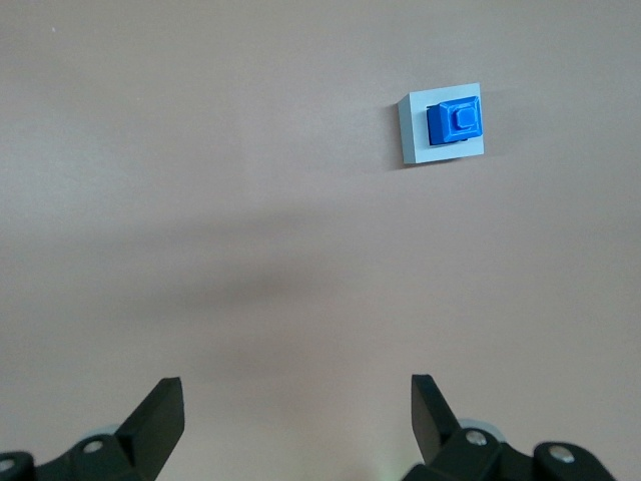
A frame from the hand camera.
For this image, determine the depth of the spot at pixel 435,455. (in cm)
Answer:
Close to 11.5 cm.
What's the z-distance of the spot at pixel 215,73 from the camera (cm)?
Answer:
It's roughly 56.0 cm from the lens.
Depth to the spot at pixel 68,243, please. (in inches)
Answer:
23.9 in, roughly.
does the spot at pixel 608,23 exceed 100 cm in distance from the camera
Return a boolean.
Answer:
False
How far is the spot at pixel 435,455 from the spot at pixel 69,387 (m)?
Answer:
Around 0.739 m.
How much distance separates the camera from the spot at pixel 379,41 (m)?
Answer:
Roughly 0.551 m from the viewpoint.
